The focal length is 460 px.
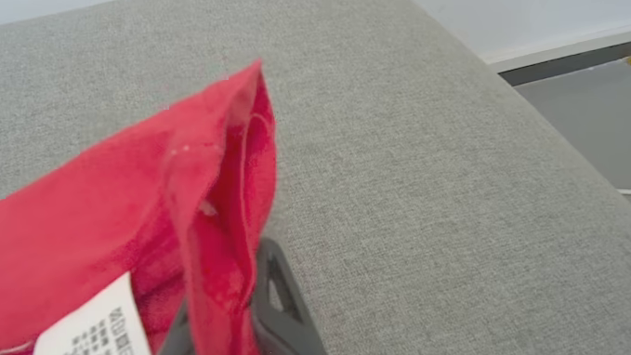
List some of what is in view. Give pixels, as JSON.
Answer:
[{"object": "dark skirting strip", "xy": [581, 60]}]

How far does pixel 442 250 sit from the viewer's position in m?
0.20

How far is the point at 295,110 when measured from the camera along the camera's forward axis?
0.26 metres

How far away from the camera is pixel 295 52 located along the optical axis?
308 mm

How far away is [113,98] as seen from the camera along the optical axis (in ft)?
0.87

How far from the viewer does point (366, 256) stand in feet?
0.64

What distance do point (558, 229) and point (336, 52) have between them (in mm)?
172

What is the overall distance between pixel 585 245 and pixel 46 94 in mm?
299

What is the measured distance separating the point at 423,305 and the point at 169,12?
29.0 cm

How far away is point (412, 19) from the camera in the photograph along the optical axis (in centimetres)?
35.5

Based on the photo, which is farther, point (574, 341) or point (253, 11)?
point (253, 11)

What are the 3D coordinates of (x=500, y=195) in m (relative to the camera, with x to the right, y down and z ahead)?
(0.086, 0.009, 0.223)

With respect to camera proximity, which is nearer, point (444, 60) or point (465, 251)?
point (465, 251)

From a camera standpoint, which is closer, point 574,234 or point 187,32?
point 574,234

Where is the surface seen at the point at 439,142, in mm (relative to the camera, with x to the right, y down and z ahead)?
(63, -17, 248)

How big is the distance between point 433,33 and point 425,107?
91mm

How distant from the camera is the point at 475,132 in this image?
25.6cm

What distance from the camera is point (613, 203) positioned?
225 mm
